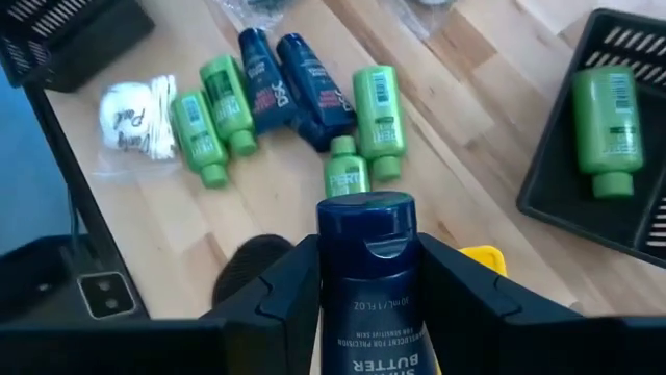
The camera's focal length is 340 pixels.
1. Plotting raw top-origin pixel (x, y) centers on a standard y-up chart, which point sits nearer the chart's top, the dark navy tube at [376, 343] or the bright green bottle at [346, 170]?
the dark navy tube
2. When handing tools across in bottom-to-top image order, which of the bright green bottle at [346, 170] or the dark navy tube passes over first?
the dark navy tube
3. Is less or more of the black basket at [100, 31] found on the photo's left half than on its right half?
more
